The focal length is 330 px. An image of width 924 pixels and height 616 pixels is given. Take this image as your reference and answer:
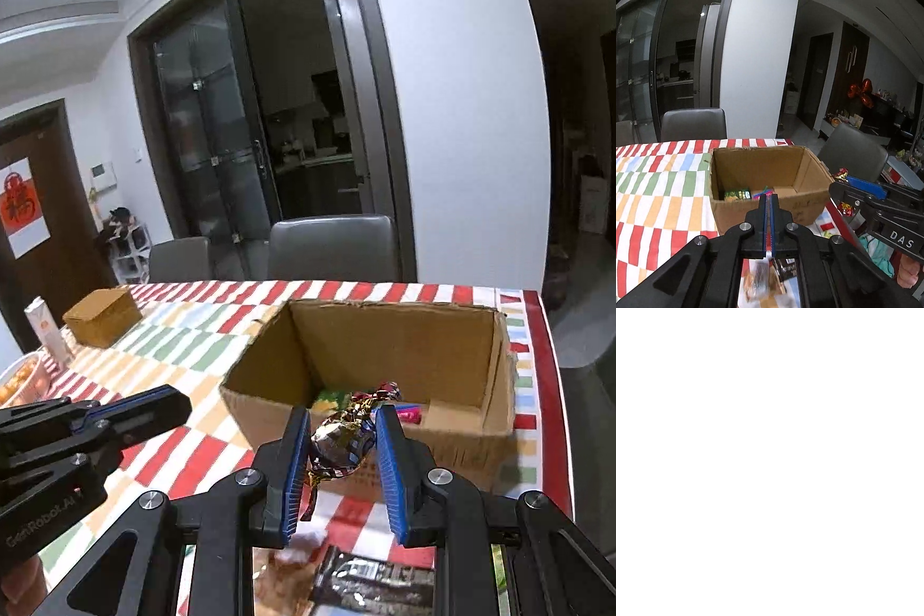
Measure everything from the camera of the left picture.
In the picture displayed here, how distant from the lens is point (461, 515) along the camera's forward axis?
5.7 cm

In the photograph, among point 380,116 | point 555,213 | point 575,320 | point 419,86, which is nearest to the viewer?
point 419,86

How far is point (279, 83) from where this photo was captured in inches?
124.18

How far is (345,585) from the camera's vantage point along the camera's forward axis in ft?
0.670

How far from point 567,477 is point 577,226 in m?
3.391

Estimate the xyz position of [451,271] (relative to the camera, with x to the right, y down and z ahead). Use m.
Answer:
(0.636, -0.169, 1.359)

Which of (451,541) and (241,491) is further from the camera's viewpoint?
(241,491)

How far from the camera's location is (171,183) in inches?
76.19

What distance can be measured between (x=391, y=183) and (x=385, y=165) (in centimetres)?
10.7

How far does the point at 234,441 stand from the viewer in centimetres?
40.1

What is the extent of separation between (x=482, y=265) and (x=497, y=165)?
0.448 metres

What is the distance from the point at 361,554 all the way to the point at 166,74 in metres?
2.346

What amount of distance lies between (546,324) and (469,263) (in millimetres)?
936

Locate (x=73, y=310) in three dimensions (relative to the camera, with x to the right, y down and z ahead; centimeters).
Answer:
(-72.0, -0.4, 80.6)

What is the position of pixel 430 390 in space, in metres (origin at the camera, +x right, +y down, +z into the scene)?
(0.142, 0.096, 0.354)

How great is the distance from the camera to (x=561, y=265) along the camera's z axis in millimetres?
1474

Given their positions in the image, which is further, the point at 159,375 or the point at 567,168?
the point at 567,168

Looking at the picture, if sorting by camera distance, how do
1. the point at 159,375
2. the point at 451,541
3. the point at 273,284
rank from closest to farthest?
the point at 451,541 → the point at 159,375 → the point at 273,284

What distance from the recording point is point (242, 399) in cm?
25.1

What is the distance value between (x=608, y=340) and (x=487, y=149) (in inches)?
48.38

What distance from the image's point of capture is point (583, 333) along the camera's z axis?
1298 mm

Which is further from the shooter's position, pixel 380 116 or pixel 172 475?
pixel 380 116

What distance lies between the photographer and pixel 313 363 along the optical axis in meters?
0.407
